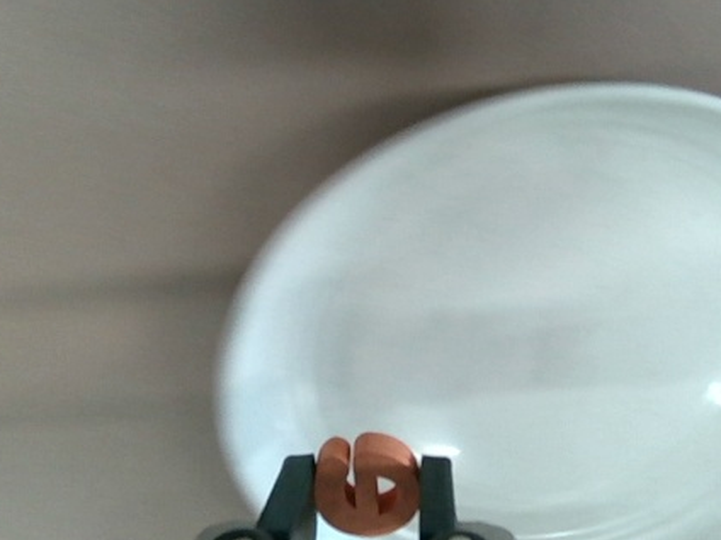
Is the camera closer to the point at column 279, row 65 than to the beige plate near column 597, row 306? Answer: Yes
Could you check which is nearer to the camera, the point at column 301, row 459 or the point at column 687, row 495? Answer: The point at column 301, row 459
Please tell me whether the point at column 650, row 119 or the point at column 2, row 388 is farther from the camera. Answer: The point at column 2, row 388
